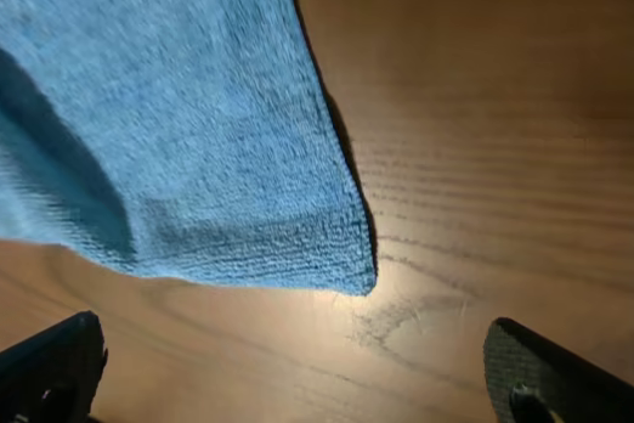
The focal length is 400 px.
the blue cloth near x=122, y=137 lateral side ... Left
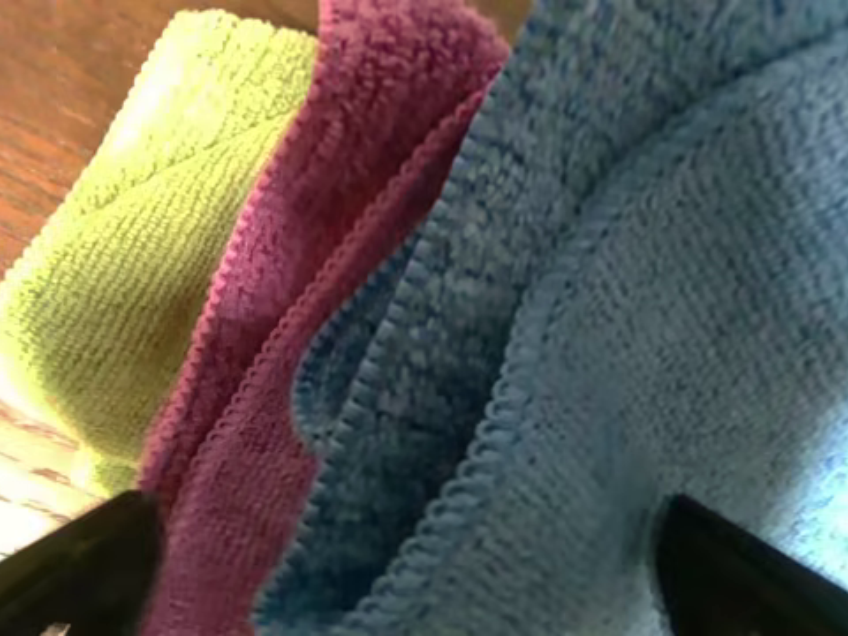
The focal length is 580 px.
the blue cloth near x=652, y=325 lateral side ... Right
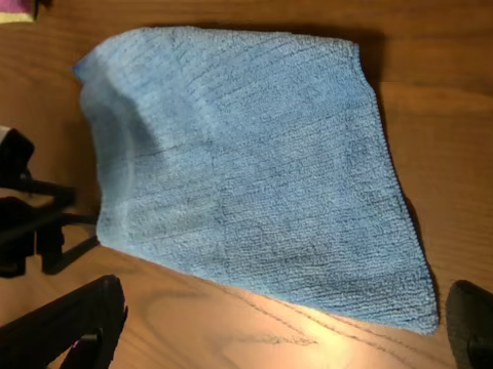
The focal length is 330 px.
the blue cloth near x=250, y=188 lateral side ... Left
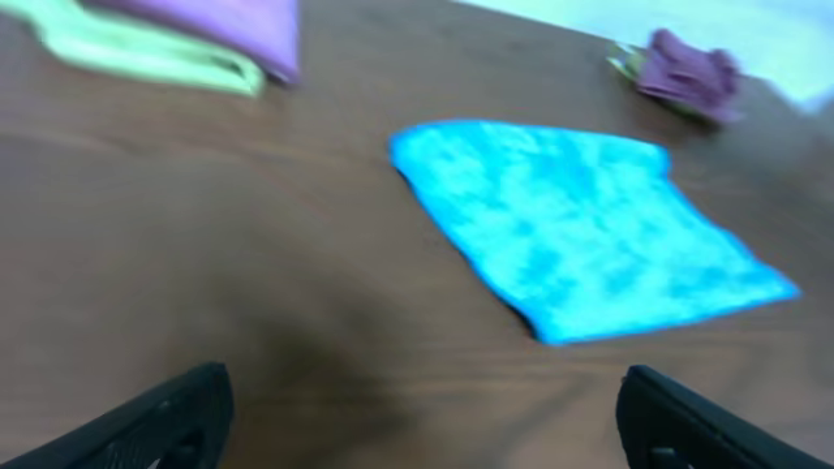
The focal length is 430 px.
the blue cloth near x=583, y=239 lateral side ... Right
